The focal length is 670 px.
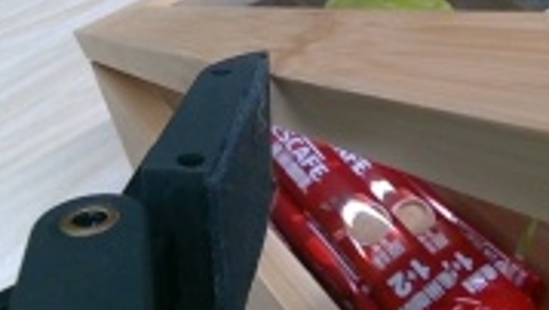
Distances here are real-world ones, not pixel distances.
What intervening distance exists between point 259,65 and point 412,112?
3.0cm

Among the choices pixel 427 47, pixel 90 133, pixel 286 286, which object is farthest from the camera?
pixel 90 133

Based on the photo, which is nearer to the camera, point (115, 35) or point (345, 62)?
point (345, 62)

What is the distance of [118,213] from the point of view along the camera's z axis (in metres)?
0.075

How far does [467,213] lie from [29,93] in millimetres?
233

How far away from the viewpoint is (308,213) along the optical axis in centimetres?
23.4

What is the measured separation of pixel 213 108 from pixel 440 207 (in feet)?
0.522

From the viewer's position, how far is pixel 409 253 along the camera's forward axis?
8.37 inches

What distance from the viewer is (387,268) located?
211 mm

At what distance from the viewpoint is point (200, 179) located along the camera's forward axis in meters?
0.077

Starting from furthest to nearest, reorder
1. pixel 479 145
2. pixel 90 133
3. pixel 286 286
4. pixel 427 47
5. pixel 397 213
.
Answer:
pixel 90 133 > pixel 397 213 > pixel 286 286 > pixel 427 47 > pixel 479 145

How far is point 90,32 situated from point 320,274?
12.5 centimetres

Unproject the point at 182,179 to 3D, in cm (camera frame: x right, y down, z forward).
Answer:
(-1.0, 0.3, 7.7)

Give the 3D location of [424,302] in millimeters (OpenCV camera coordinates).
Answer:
(46, 45, 205)

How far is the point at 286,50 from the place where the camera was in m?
0.144

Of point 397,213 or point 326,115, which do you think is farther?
point 397,213

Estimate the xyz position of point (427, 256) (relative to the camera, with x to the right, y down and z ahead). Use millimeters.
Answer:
(49, 32, 212)

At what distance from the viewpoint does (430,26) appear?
0.371ft

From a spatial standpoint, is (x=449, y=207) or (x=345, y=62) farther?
(x=449, y=207)

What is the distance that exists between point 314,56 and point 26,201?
0.221 meters

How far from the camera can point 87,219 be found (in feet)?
0.246

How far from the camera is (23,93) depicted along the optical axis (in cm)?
35.5
